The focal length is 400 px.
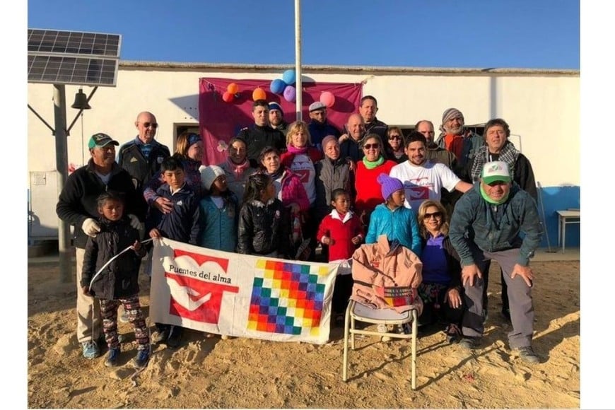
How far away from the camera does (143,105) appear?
25.2 ft

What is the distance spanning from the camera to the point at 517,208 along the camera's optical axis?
3.48 m

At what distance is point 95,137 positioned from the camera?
3326 mm

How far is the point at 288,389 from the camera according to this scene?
3.01 m

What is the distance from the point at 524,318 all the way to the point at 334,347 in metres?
1.70

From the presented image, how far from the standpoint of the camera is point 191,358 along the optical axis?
343 cm

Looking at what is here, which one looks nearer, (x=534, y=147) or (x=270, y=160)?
(x=270, y=160)

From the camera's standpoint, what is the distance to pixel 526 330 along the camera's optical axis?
11.5 feet

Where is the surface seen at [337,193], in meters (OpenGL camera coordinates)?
(0.29, 0.11, -3.86)

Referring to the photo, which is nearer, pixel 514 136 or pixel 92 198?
pixel 92 198

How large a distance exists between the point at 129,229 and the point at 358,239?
2.06 metres

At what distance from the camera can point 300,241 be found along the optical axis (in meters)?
4.04

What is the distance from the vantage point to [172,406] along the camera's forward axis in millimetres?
2814

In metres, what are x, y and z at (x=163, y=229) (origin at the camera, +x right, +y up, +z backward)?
(-1.31, -0.22, -3.61)

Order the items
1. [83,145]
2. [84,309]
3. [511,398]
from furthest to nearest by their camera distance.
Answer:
[83,145]
[84,309]
[511,398]

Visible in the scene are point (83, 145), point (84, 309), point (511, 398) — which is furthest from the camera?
point (83, 145)

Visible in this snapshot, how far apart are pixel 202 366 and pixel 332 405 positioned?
3.82 ft

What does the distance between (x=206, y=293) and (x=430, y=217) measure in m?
2.18

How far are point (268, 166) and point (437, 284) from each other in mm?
2003

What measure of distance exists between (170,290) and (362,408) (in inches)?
76.2

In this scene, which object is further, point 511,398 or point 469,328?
point 469,328

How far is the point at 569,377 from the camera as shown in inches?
126

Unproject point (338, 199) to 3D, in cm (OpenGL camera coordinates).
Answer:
(30, 5, -384)
